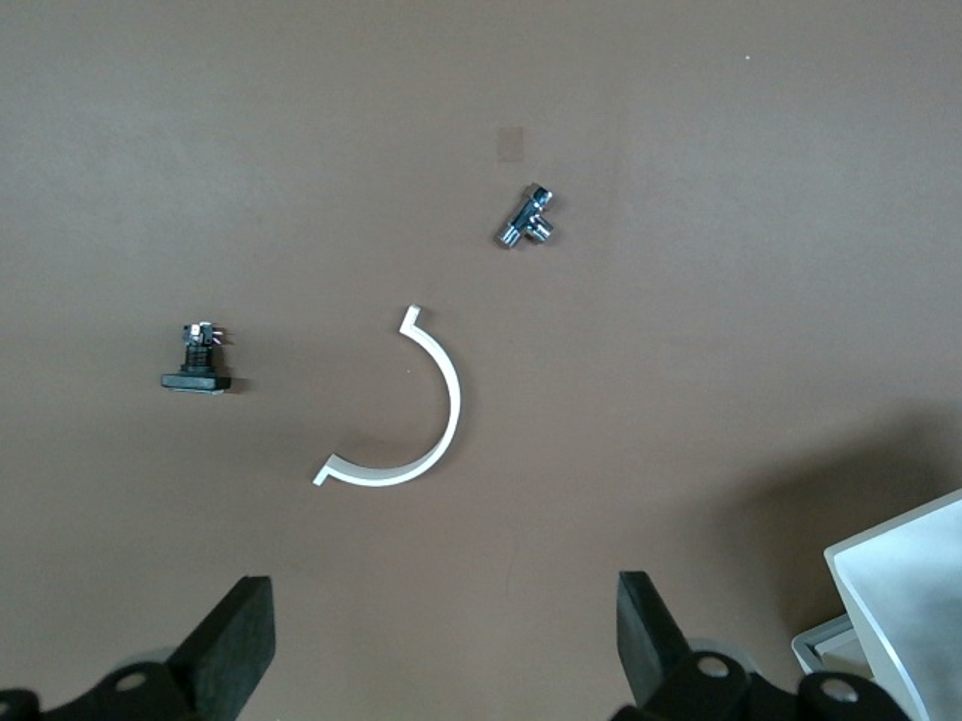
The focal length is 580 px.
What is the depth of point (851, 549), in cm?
42.3
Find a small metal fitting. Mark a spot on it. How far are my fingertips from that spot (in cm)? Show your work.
Where the fingertips would meet: pixel (449, 587), depth ~ 16.4 cm
Small metal fitting: pixel (526, 221), depth ~ 51.2 cm
Ahead = object depth - fingertip depth = 51.2 - 16.4 = 34.8 cm
Right of the fingertips ~ 4.6 cm
Down from the fingertips ~ -19.0 cm
Straight-line distance = sqrt(ahead**2 + right**2 + down**2) = sqrt(34.8**2 + 4.6**2 + (-19.0)**2) = 39.9 cm
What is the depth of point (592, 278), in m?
0.53
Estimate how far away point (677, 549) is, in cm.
58.0
